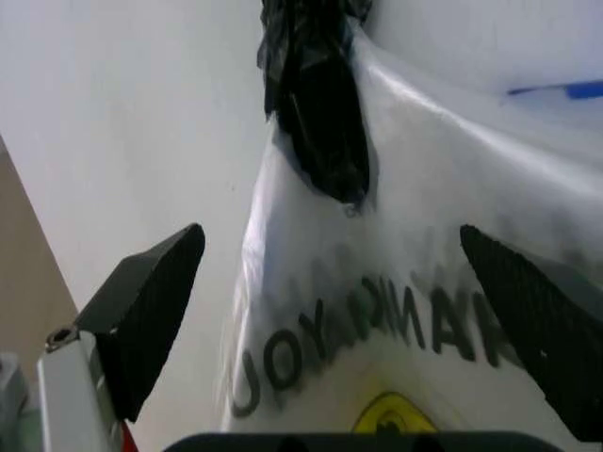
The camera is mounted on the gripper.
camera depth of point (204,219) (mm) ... 325
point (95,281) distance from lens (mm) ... 582
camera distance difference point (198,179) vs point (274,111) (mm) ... 119
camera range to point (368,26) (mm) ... 177
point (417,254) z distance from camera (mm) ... 164
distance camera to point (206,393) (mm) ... 427
